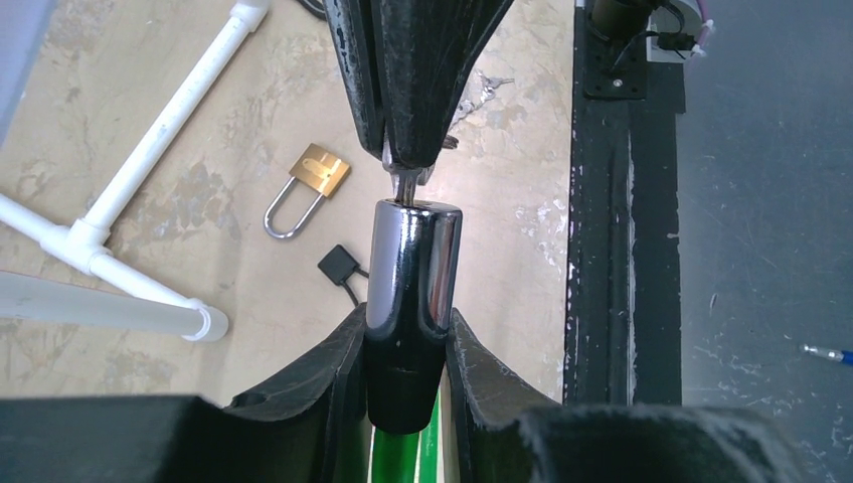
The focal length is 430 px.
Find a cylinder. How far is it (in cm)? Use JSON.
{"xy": [418, 228], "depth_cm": 9.9}
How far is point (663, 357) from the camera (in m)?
0.421
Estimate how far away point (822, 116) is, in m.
0.472
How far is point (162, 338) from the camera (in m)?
0.464
